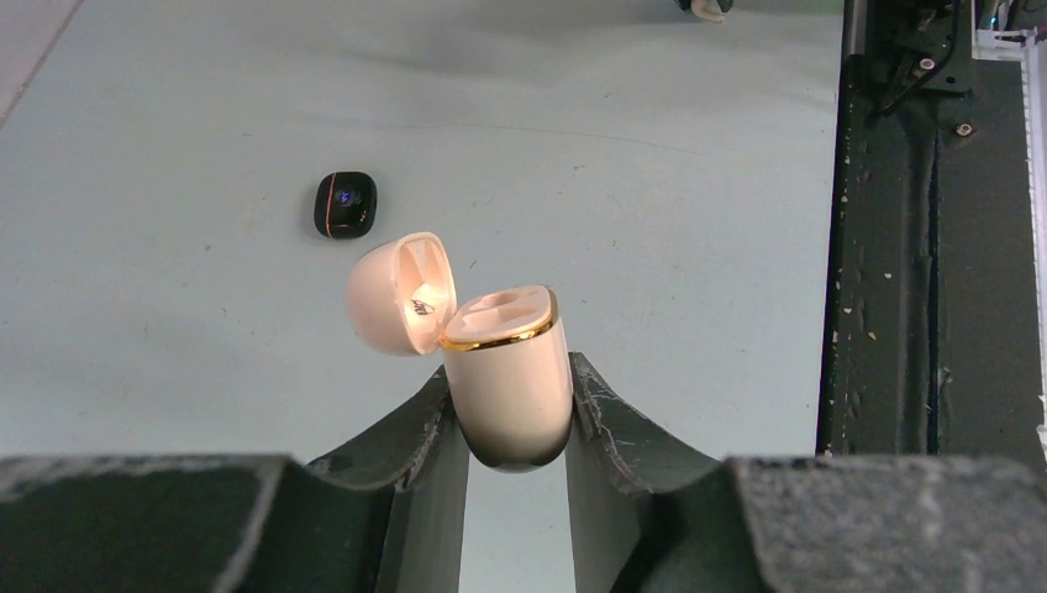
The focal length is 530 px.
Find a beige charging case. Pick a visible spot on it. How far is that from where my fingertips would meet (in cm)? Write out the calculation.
Where the fingertips would meet: pixel (521, 365), depth ≈ 14.9 cm
Beige charging case: pixel (509, 389), depth ≈ 9.2 cm
Ahead = object depth - fingertip depth = 9.2 - 14.9 = -5.7 cm
Right of the fingertips ≈ -0.1 cm
Down from the fingertips ≈ -0.3 cm
Distance = √(ahead² + right² + down²) = √((-5.7)² + (-0.1)² + (-0.3)²) = 5.7 cm
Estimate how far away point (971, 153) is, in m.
0.375
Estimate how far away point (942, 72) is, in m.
0.391
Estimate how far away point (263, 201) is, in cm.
42.3
